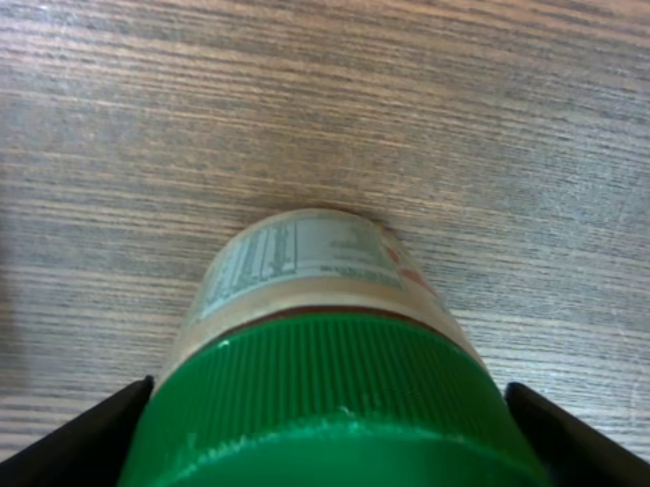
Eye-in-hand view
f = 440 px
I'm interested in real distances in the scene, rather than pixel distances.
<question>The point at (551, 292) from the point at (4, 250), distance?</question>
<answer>6.5 inches</answer>
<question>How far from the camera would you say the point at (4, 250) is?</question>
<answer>4.9 inches</answer>
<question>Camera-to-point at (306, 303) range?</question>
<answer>3.0 inches</answer>
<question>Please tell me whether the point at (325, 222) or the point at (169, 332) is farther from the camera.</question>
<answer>the point at (169, 332)</answer>
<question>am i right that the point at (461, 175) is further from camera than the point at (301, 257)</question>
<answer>yes</answer>
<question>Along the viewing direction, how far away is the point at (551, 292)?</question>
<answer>5.5 inches</answer>
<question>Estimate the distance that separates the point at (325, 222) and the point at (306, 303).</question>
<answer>1.7 inches</answer>
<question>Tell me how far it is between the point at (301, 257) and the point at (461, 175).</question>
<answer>2.3 inches</answer>
